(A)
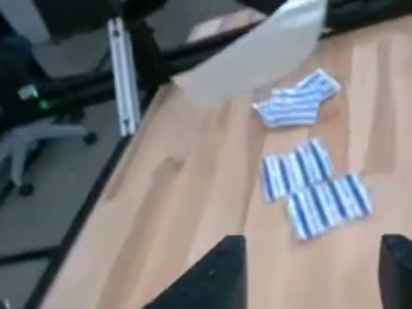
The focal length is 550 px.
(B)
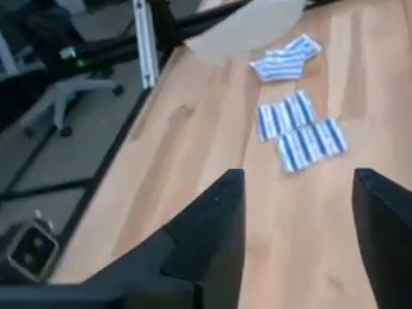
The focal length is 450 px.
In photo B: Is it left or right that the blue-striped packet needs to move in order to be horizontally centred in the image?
left

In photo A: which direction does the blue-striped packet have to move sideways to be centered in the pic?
left

